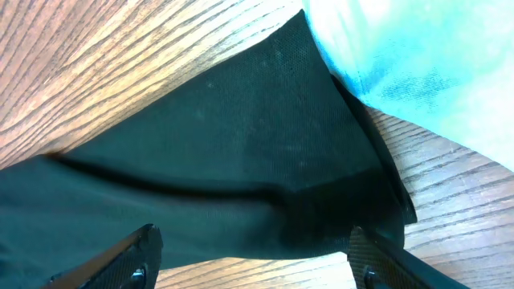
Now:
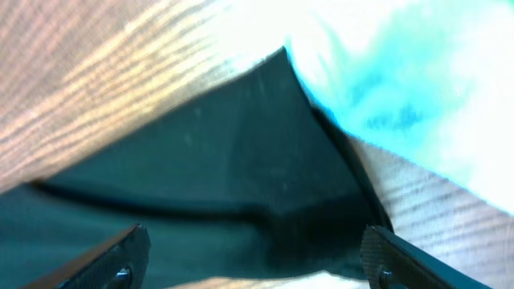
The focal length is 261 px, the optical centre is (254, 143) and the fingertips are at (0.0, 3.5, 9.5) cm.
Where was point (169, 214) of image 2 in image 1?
[181, 194]
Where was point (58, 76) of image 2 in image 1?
[64, 56]
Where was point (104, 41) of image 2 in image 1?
[107, 16]
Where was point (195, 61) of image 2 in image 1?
[202, 33]
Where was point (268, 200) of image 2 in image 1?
[283, 178]
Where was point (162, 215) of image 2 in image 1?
[173, 194]
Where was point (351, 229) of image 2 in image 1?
[370, 207]
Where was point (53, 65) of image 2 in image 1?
[58, 45]
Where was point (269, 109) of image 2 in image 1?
[287, 79]
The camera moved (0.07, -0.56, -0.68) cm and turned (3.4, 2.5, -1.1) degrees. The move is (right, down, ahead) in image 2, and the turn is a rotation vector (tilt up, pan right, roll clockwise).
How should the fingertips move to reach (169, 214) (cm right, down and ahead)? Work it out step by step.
In image 1: (181, 194)
Lens distortion: small
With the camera's turn undone = (181, 194) rotated by (-3.4, -2.5, 1.1) degrees = (166, 210)
Shift in y = 210 − 214 = -4 px, too small to triangulate
Depth ≈ 21.8 cm
Right of the camera = (x − centre x) × depth / focal length = (169 − 254) × 21.8 / 261 = -7.1 cm
Down from the camera = (y − centre y) × depth / focal length = (214 − 143) × 21.8 / 261 = 5.9 cm
From the fingertips = (right, down, depth) − fingertips = (-7.1, 5.9, 21.8) − (0.0, 3.5, 9.5) = (-7.1, 2.4, 12.3) cm
Between the fingers? no
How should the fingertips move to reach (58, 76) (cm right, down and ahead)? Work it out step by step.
In image 1: (64, 56)
Lens distortion: small
With the camera's turn undone = (64, 56) rotated by (-3.4, -2.5, 1.1) degrees = (51, 67)
Shift in y = 67 − 76 = -9 px, too small to triangulate
Depth ≈ 20.4 cm
Right of the camera ≈ -15.5 cm
Down from the camera ≈ -5.3 cm
From the fingertips = (right, down, depth) − fingertips = (-15.5, -5.3, 20.4) − (0.0, 3.5, 9.5) = (-15.5, -8.8, 10.9) cm
Between the fingers? no
